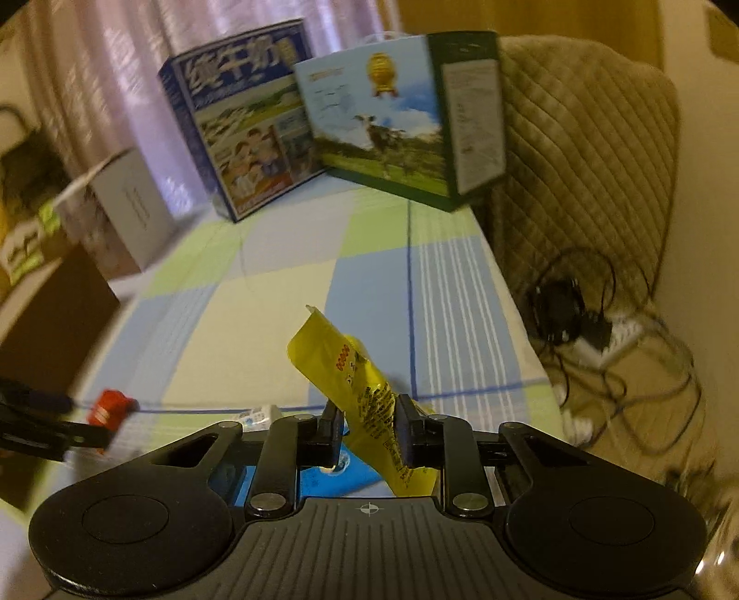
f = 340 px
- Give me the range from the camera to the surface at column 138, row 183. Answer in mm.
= 425
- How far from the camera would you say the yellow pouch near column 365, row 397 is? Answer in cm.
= 12.3
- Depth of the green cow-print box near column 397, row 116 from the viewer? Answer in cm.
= 32.3
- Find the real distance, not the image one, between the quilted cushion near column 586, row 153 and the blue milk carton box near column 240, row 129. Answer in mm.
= 533
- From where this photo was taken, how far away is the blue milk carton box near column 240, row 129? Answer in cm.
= 40.8
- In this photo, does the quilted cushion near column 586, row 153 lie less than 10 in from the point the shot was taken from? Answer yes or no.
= no
